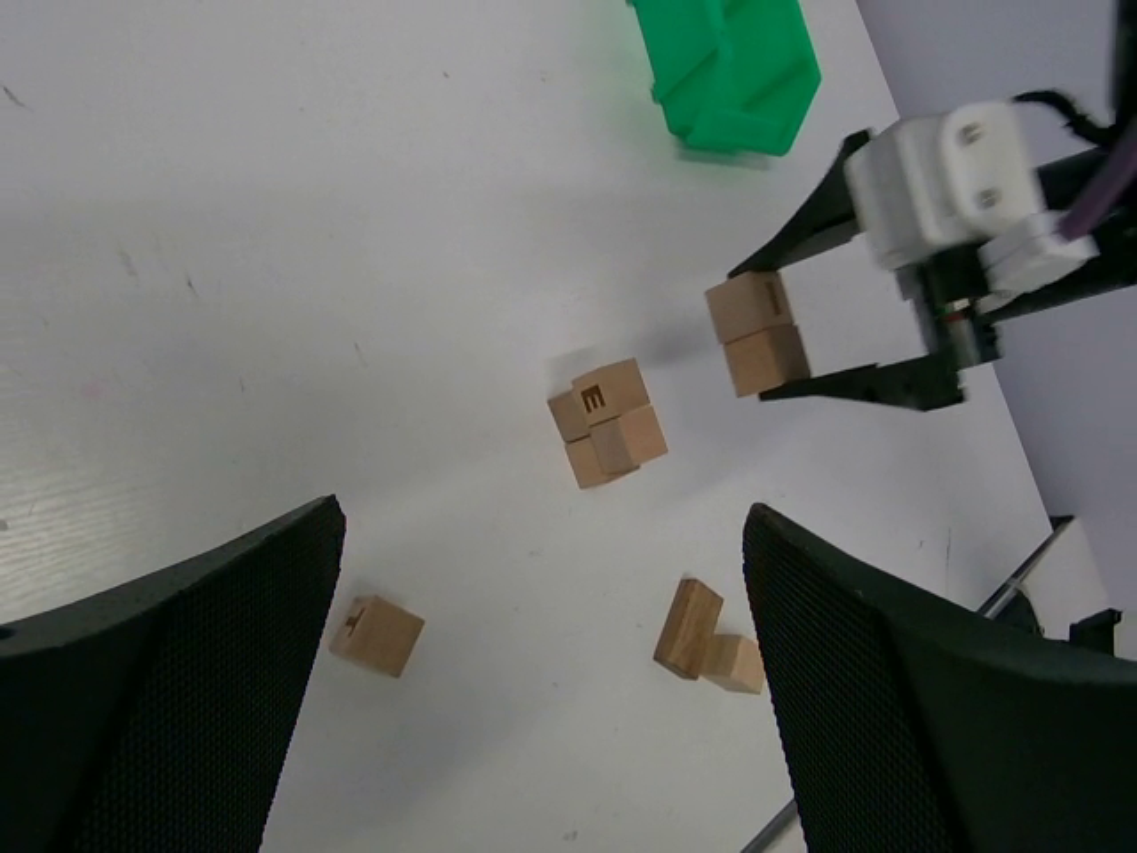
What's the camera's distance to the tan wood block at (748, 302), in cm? About 34.9 cm.
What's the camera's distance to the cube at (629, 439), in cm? About 39.9 cm.
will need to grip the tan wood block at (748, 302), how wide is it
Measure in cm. About 3.9 cm.
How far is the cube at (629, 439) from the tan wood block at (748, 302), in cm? About 10.2 cm.
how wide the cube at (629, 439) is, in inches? About 1.6 in.
